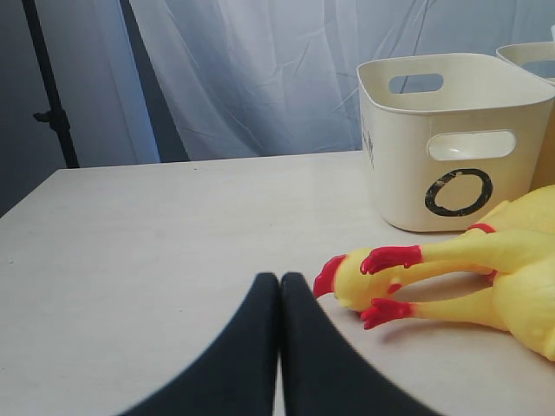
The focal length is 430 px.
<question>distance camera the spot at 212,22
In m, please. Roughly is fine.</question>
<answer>Somewhere near 0.80 metres.</answer>
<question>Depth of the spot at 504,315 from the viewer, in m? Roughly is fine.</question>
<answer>I'd estimate 0.32 metres.</answer>
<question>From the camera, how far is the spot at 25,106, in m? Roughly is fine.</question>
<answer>About 1.09 metres.</answer>
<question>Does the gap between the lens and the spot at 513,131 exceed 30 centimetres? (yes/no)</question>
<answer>yes</answer>
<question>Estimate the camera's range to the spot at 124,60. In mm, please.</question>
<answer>Around 984 millimetres.</answer>
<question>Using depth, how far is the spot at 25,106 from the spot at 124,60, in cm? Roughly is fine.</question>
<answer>Approximately 31 centimetres.</answer>
